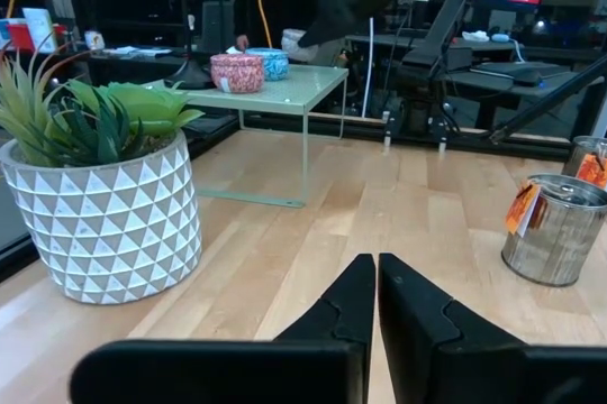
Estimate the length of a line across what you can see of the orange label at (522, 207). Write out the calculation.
True span ~ 5.2 cm
Edge pixels: (511, 233), (532, 184)
Span in pixels = sqrt((532 - 511)**2 + (233 - 184)**2) = 53 px
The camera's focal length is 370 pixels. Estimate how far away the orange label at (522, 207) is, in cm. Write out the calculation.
Distance from the camera = focal length * true span / span in pixels = 370 * 5.2 / 53 = 36.3 cm
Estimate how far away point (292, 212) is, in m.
0.456
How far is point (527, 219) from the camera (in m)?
0.347
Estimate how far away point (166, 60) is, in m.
1.957
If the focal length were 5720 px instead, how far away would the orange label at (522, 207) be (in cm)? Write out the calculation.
Distance from the camera = focal length * true span / span in pixels = 5720 * 5.2 / 53 = 561.2 cm
